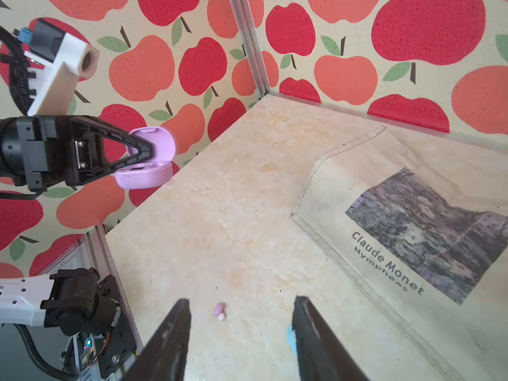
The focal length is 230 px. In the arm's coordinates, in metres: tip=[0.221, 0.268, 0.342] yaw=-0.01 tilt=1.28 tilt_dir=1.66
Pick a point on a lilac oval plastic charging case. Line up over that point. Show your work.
Lilac oval plastic charging case: at (151, 173)
Where the gripper would land: below the picture
Gap right in the picture ≈ -0.095 m
Gap up in the picture ≈ 0.128 m
Picture right, in the arm's axes = (cos(yaw), sin(yaw)) = (cos(-0.01), sin(-0.01)) = (1.000, -0.010)
Picture up, in the arm's axes = (-sin(yaw), cos(yaw)) = (0.010, 1.000)
Move = gap right · picture right + gap up · picture up = -0.095 · (1.000, -0.010) + 0.128 · (0.010, 1.000) = (-0.094, 0.129) m
Goal = tip + move = (0.221, 0.268) + (-0.094, 0.129) = (0.127, 0.397) m
Length of the move = √((-0.094)² + 0.129²) = 0.160 m
Lined up already (within 0.02 m)? 0.160 ≥ 0.02, so no
